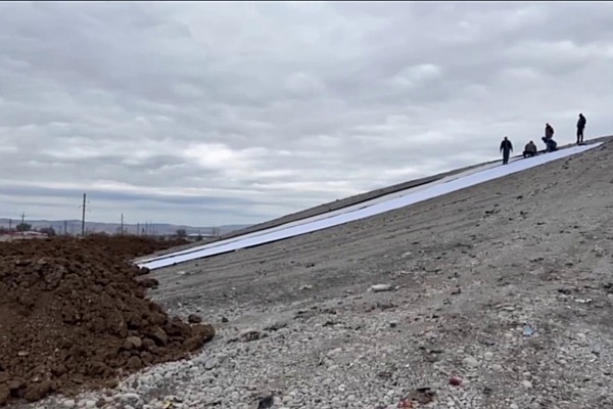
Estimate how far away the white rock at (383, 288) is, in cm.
758.0
